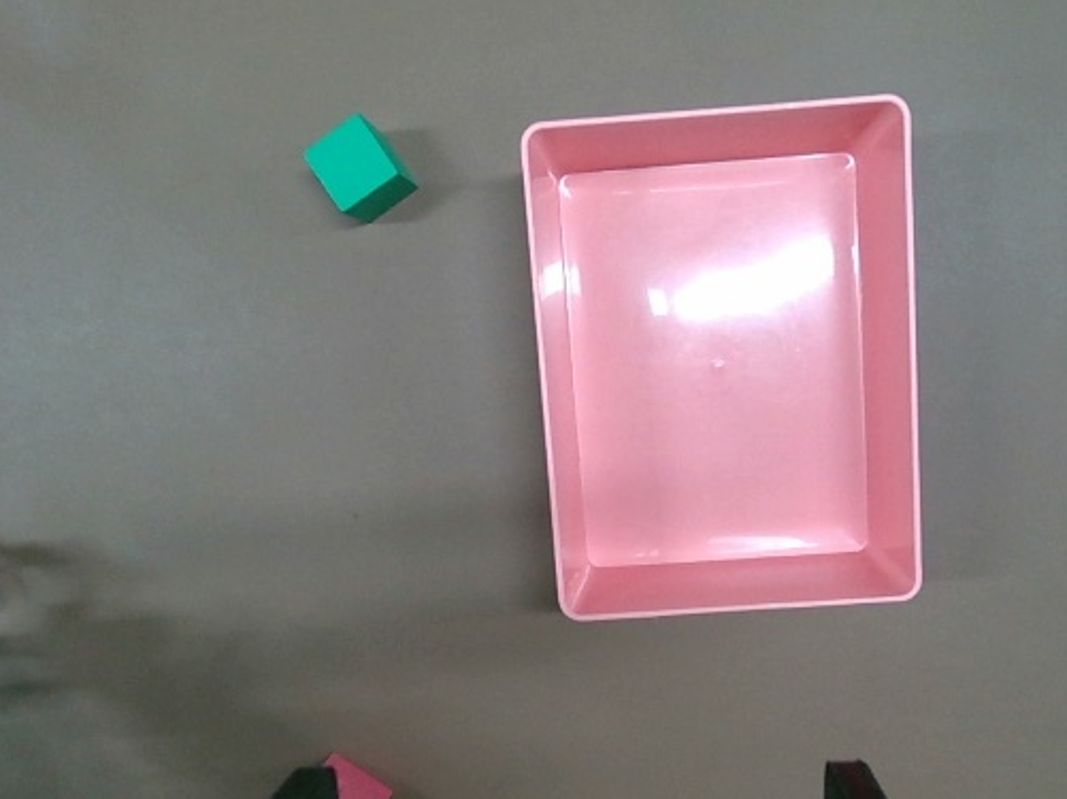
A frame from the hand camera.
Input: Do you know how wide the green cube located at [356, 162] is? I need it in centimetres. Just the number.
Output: 5.2
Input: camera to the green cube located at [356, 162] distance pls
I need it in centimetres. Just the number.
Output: 56.1
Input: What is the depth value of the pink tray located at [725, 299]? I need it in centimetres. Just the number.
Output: 61.2
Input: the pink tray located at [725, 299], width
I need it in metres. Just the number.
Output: 0.243
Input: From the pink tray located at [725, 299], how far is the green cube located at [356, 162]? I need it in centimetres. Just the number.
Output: 27.5
